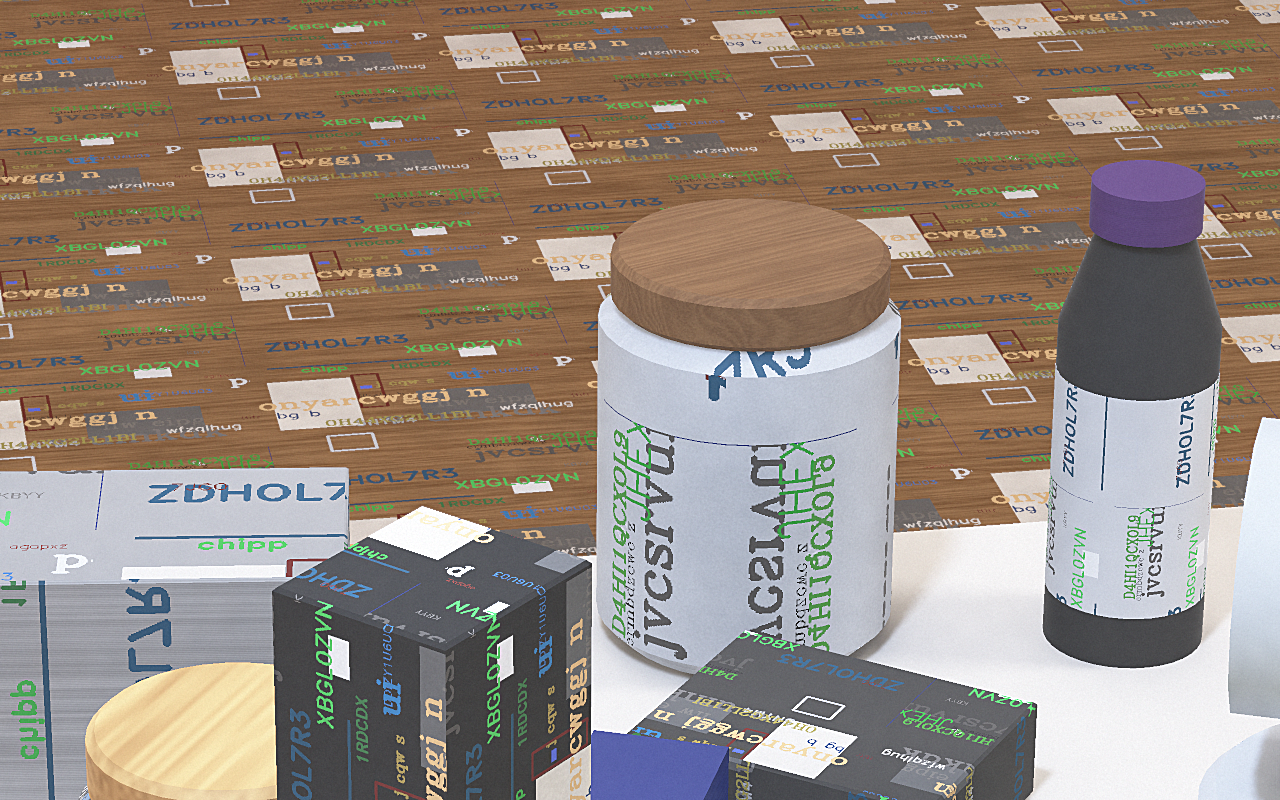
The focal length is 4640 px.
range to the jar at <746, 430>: 4.0 feet
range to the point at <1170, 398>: 4.0 feet
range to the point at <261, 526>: 3.8 feet
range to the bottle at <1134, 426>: 4.0 feet
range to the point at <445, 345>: 10.1 feet
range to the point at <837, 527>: 4.0 feet
